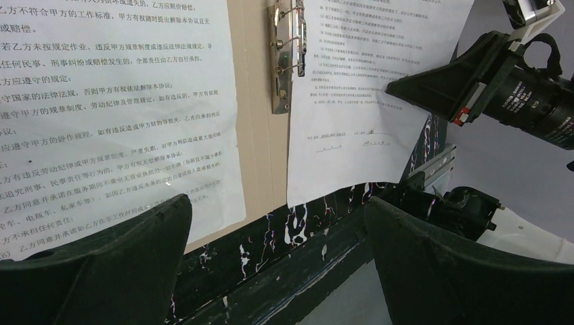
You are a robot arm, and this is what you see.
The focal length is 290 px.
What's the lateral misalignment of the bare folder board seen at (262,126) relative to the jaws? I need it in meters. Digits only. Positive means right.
-0.017

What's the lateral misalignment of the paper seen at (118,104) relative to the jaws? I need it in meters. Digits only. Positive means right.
-0.107

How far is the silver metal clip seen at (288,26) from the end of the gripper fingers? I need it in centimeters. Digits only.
19.0

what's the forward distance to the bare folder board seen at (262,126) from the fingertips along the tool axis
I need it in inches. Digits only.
5.1

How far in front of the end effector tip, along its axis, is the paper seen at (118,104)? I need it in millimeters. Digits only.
74

